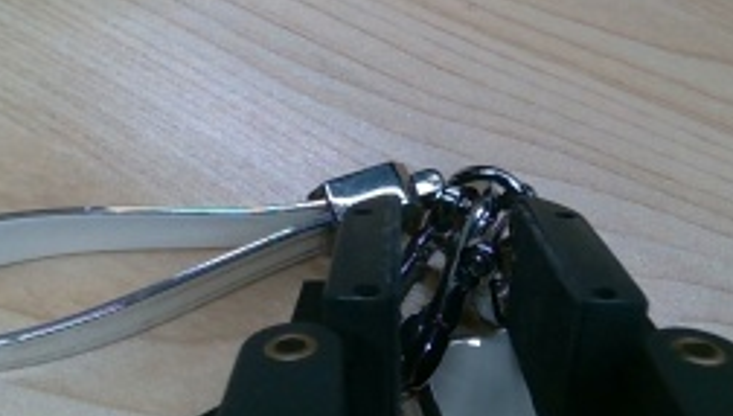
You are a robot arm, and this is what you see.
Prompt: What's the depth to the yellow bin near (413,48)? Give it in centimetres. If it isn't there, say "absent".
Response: absent

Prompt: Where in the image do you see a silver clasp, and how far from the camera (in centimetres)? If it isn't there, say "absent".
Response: (373,190), 10.0 cm

